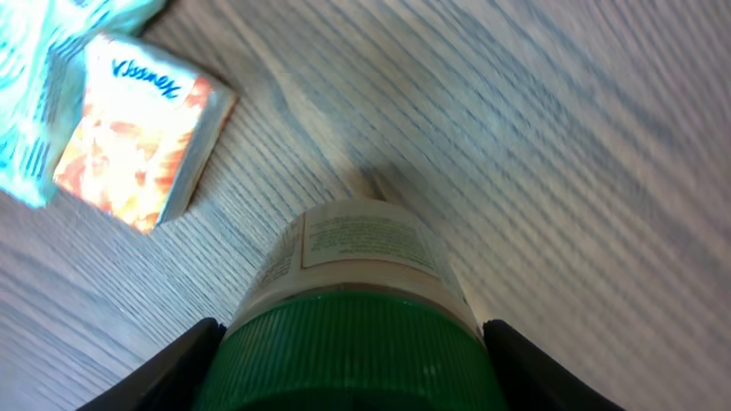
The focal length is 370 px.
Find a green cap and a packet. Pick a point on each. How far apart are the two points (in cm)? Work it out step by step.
Green cap: at (346, 349), depth ~ 6.2 cm
Packet: at (158, 104), depth ~ 14.9 cm
Offset in the image plane ~ 10.3 cm
Depth offset = 14.9 - 6.2 = 8.7 cm
Distance = sqrt(offset in the image plane**2 + depth offset**2) = sqrt(10.3**2 + 8.7**2) = 13.5 cm
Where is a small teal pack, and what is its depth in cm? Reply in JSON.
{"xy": [49, 27], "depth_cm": 14.4}
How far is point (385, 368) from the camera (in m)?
0.06
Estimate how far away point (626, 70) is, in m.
0.17
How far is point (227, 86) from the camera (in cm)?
17.6
